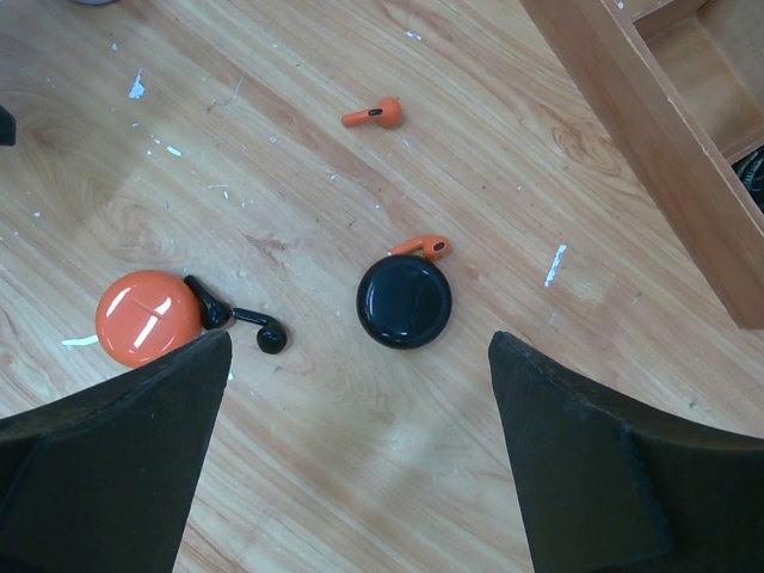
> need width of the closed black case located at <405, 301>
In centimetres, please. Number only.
4.8
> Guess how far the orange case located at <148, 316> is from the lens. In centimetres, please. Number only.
22.2
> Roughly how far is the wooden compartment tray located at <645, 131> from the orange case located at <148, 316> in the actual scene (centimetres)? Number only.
27.2
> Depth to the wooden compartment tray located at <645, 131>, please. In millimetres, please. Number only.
246
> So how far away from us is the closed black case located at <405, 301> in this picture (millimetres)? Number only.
232
